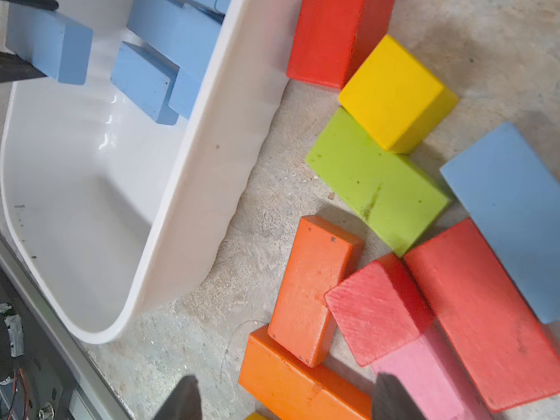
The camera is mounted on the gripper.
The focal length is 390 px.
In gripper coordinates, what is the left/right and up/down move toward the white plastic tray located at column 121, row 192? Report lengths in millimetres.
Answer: 126 mm left, then 55 mm down
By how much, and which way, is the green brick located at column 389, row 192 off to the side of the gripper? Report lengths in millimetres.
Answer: 42 mm right
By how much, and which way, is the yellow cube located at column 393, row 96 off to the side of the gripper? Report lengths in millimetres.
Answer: 39 mm right
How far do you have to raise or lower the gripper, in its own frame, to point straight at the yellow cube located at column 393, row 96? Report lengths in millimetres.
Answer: 46 mm up
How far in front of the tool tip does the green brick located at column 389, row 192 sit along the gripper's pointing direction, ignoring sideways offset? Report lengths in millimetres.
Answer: around 80 mm
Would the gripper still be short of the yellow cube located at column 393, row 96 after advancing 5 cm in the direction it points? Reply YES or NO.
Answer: YES
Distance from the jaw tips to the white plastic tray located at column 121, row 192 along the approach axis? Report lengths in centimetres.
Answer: around 19.0 cm
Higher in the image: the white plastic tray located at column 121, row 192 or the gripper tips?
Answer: the white plastic tray located at column 121, row 192
